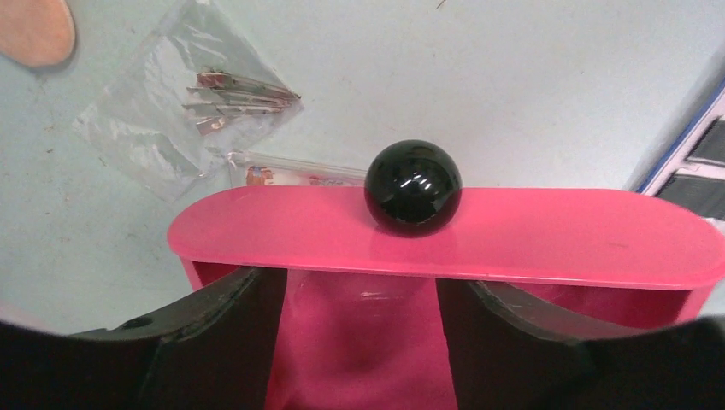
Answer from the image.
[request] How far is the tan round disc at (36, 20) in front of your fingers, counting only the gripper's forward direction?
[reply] Approximately 11.0 cm.
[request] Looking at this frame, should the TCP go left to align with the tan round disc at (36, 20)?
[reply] Yes.
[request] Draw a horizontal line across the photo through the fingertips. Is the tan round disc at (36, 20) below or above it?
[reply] Above.
